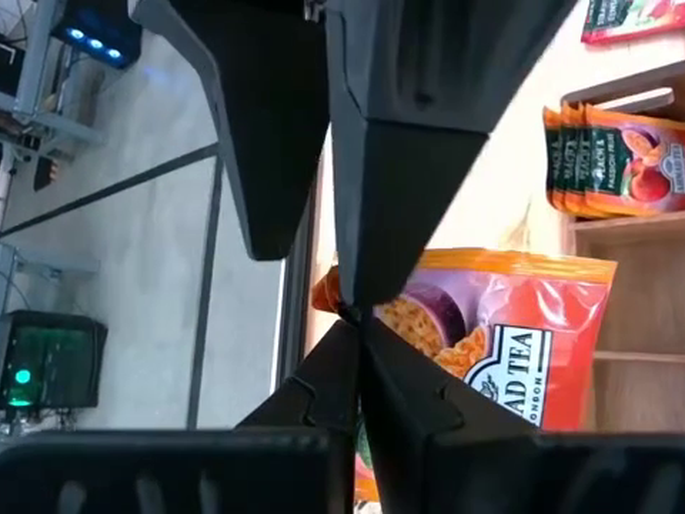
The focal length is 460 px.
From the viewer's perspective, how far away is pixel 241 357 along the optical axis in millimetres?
1857

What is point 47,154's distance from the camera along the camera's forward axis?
4212 millimetres

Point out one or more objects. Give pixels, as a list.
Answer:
- orange tea sachet (503, 343)

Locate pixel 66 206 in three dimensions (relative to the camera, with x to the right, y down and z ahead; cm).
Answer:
(-224.9, -41.2, 362.7)

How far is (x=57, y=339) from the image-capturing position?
8.628 ft

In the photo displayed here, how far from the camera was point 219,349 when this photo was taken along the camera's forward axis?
1969 mm

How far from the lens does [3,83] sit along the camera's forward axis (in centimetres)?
307.1

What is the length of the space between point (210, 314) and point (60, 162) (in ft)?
9.428

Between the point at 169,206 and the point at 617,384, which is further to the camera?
the point at 169,206

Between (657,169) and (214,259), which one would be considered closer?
(657,169)

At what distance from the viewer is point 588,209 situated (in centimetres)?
26.9

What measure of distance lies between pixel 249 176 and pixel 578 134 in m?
0.227

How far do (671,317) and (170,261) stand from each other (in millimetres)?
2381

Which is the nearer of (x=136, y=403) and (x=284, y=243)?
(x=284, y=243)

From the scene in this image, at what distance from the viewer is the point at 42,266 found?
11.694ft

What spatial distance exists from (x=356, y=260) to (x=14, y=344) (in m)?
3.130

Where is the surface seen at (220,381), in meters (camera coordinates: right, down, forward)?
(-0.517, 0.526, 1.916)

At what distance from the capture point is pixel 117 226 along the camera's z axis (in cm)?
289.0
